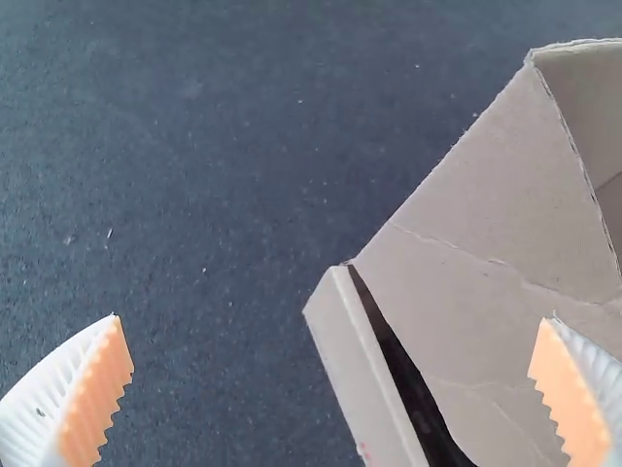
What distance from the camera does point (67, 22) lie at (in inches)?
12.01

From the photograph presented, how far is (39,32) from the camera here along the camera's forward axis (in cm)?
29.9

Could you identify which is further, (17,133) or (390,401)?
(17,133)

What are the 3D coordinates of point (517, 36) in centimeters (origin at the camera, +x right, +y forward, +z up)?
(14.5, 37.5, 16.4)

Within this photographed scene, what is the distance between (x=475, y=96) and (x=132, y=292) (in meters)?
0.249

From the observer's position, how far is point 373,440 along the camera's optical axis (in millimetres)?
213

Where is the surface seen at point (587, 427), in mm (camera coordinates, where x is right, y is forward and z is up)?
(51, 91, -37)

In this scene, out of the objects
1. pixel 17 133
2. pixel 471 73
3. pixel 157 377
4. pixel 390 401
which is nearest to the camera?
pixel 390 401

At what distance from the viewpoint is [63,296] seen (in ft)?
0.815

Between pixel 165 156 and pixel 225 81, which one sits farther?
pixel 225 81

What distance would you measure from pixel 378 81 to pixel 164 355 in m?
0.210

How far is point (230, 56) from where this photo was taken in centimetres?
31.6

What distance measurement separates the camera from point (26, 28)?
0.978 feet

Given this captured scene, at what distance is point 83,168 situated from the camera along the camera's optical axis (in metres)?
0.273

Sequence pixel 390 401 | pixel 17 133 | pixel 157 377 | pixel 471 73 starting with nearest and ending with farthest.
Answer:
pixel 390 401, pixel 157 377, pixel 17 133, pixel 471 73

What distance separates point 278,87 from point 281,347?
0.511 feet

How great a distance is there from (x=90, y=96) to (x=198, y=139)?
8.1 cm

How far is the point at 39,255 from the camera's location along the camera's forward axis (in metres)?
0.252

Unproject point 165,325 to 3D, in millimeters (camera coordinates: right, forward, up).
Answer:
(-85, 255, -41)

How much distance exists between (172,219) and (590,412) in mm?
234

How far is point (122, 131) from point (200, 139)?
0.159 ft

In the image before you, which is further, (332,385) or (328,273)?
(332,385)

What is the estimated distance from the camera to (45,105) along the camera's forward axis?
0.924 feet
